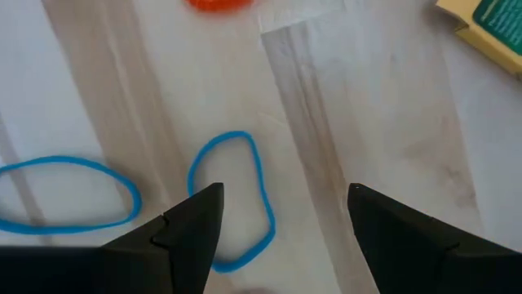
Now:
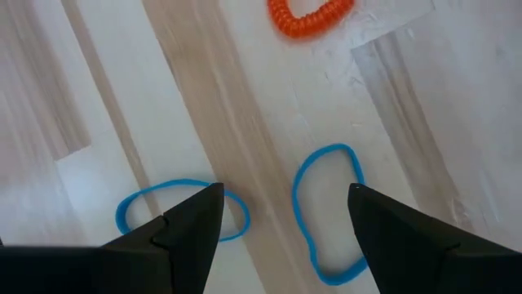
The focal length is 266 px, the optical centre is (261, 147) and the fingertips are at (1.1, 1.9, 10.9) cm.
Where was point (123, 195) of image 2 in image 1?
out of view
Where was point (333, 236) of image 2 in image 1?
[228, 225]
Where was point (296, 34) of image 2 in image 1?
[204, 7]
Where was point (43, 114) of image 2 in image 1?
out of view
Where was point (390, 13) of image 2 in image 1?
[303, 4]
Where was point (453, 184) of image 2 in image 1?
[344, 181]
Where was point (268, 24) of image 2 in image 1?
out of view
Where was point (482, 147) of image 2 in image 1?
[373, 147]
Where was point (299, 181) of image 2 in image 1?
[197, 166]
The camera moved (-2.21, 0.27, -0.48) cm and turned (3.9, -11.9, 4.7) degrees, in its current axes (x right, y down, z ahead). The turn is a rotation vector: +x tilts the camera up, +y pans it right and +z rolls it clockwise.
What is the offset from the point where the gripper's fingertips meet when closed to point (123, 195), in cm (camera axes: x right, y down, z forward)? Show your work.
Same point in image 1: out of view, so can't triangulate
Depth: about 14.9 cm
Right of the camera = (x - centre x) * depth / focal length = (123 - 261) * 14.9 / 266 = -7.7 cm
Down from the camera = (y - centre y) * depth / focal length = (195 - 147) * 14.9 / 266 = 2.7 cm
Offset = (right, down, depth) - fingertips = (-7.7, 2.7, 14.9) - (1.1, 1.9, 10.9) = (-8.8, 0.8, 4.0) cm
Would the fingertips close on that exact spot? no
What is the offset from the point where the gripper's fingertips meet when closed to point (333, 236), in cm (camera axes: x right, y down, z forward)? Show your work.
Same point in image 1: (228, 225)
Lens distortion: small
With the camera's turn undone = (228, 225) rotated by (-3.9, 11.9, -4.7) degrees = (291, 245)
Shift in x = 291 - 333 = -42 px
Pixels from centre = 291 - 261 = 30 px
Depth = (focal length * move right - pixels from centre * move ahead) / shift = (266 * (-2.21) - 30 * (-0.48)) / (-42) = (-587.86 - (-14.4)) / (-42) = -573.46 / (-42) = 13.7 cm
Right of the camera = (x - centre x) * depth / focal length = (333 - 261) * 13.7 / 266 = 3.7 cm
Down from the camera = (y - centre y) * depth / focal length = (236 - 147) * 13.7 / 266 = 4.6 cm
Offset = (right, down, depth) - fingertips = (3.7, 4.6, 13.7) - (1.1, 1.9, 10.9) = (2.6, 2.7, 2.8) cm
Would the fingertips close on that exact spot? no
